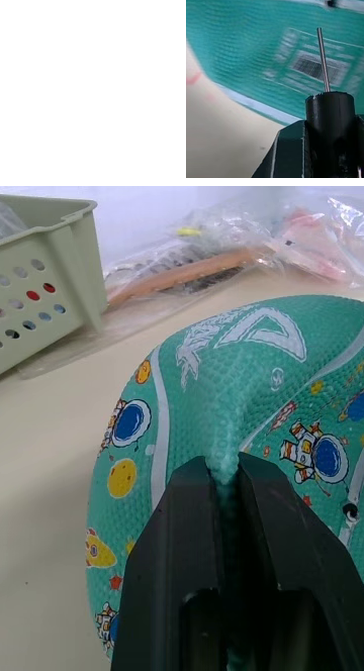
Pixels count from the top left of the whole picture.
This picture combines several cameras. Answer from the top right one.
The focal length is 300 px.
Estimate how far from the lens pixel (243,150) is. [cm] 23.8
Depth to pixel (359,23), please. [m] 0.143
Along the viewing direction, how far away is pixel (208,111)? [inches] 10.1
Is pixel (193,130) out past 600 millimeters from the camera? No.
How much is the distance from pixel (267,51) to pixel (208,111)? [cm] 11.2
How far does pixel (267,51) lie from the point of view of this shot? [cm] 16.4
